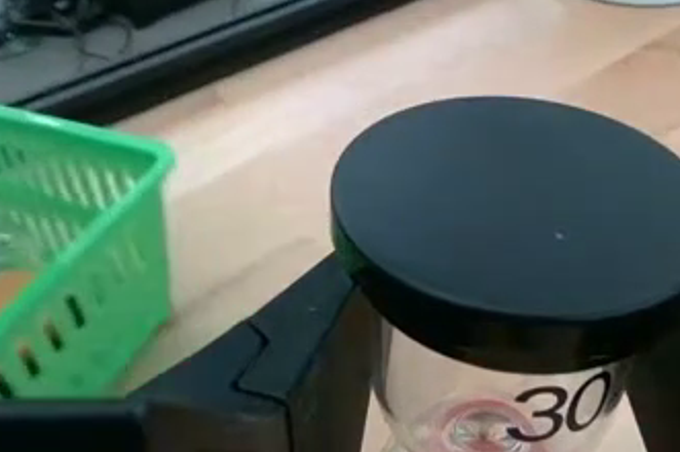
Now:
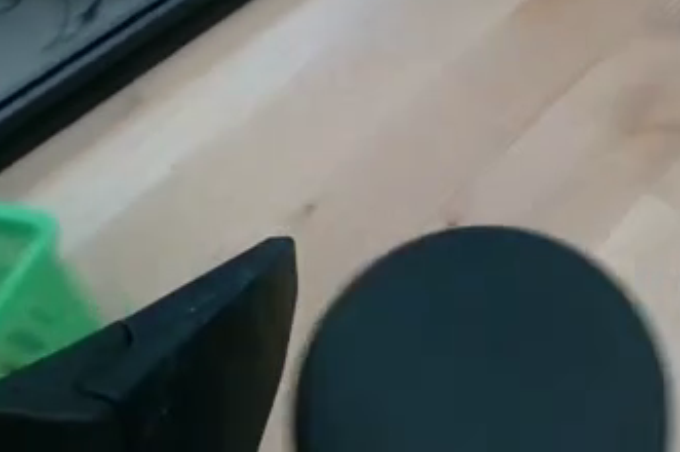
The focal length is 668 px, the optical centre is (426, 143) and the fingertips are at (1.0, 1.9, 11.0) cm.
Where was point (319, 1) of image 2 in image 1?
[390, 46]
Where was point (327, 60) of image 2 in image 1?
[404, 92]
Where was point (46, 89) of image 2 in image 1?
[101, 83]
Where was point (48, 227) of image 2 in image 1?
[165, 159]
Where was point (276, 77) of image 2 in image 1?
[353, 99]
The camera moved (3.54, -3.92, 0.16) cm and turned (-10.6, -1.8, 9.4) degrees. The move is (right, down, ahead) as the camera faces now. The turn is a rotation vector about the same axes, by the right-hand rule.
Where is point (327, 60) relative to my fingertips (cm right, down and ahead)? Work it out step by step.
Match in image 1: (404, 92)
Lens distortion: small
Without the rotation = (404, 92) rotated by (10.6, 1.8, -9.4) degrees = (406, -32)
Parallax in y = -32 − 60 = -92 px
Pixels from centre = -32 − 143 = -175 px
Depth = (focal length × move down − pixels from centre × move ahead) ÷ parallax = (668 × (-3.92) − (-175) × 0.16) ÷ (-92) = (-2618.56 − (-28)) ÷ (-92) = -2590.56 ÷ (-92) = 28.2 cm
Right of the camera = (x − centre x) × depth ÷ focal length = (327 − 426) × 28.2 ÷ 668 = -4.2 cm
Down from the camera = (y − centre y) × depth ÷ focal length = (60 − 143) × 28.2 ÷ 668 = -3.5 cm
From the fingertips = (right, down, depth) − fingertips = (-4.2, -3.5, 28.2) − (1.0, 1.9, 11.0) = (-5.2, -5.4, 17.2) cm
Would closing now pinch that exact spot? no
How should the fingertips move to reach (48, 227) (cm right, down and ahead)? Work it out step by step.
Match in image 1: (165, 159)
Lens distortion: small
Without the rotation = (165, 159) rotated by (10.6, 1.8, -9.4) degrees = (183, 76)
Parallax in y = 76 − 227 = -151 px
Pixels from centre = 76 − 143 = -67 px
Depth = (focal length × move down − pixels from centre × move ahead) ÷ parallax = (668 × (-3.92) − (-67) × 0.16) ÷ (-151) = (-2618.56 − (-10.72)) ÷ (-151) = -2607.84 ÷ (-151) = 17.3 cm
Right of the camera = (x − centre x) × depth ÷ focal length = (48 − 426) × 17.3 ÷ 668 = -9.8 cm
Down from the camera = (y − centre y) × depth ÷ focal length = (227 − 143) × 17.3 ÷ 668 = 2.2 cm
From the fingertips = (right, down, depth) − fingertips = (-9.8, 2.2, 17.3) − (1.0, 1.9, 11.0) = (-10.8, 0.3, 6.3) cm
Would closing now pinch that exact spot? no
